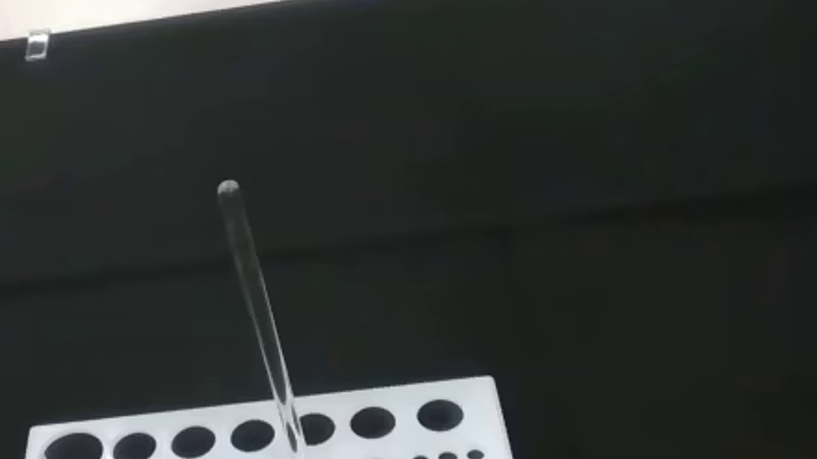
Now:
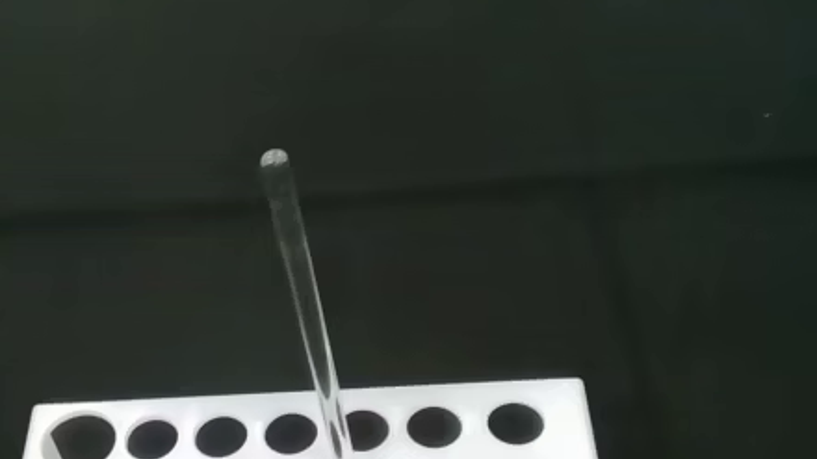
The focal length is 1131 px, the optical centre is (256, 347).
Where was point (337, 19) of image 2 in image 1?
[276, 104]
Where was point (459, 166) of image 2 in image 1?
[389, 222]
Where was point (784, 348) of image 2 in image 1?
[671, 357]
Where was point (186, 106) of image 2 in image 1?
[147, 183]
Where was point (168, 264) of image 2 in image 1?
[137, 317]
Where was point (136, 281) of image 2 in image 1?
[110, 333]
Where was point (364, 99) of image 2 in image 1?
[304, 170]
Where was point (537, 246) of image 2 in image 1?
[459, 284]
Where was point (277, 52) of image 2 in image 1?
[225, 134]
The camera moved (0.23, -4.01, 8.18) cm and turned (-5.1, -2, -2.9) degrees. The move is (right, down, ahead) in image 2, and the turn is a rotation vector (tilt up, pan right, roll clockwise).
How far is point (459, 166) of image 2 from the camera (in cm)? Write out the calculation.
Match in image 1: (389, 222)
Lens distortion: small
Without the rotation = (389, 222) rotated by (5.1, 2, 2.9) degrees = (440, 126)
Disparity in y = 126 - 166 = -40 px
Pixels from centre = 126 - 347 = -221 px
Depth = (focal length * move down - pixels from centre * move ahead) / disparity = (1131 * (-4.01) - (-221) * 8.18) / (-40) = (-4535.31 - (-1807.78)) / (-40) = -2727.53 / (-40) = 68.2 cm
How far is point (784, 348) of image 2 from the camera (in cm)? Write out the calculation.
Match in image 1: (671, 357)
Lens distortion: small
Without the rotation = (671, 357) rotated by (5.1, 2, 2.9) degrees = (719, 278)
Disparity in y = 278 - 348 = -70 px
Pixels from centre = 278 - 347 = -69 px
Depth = (focal length * move down - pixels from centre * move ahead) / disparity = (1131 * (-4.01) - (-69) * 8.18) / (-70) = (-4535.31 - (-564.42)) / (-70) = -3970.89 / (-70) = 56.7 cm
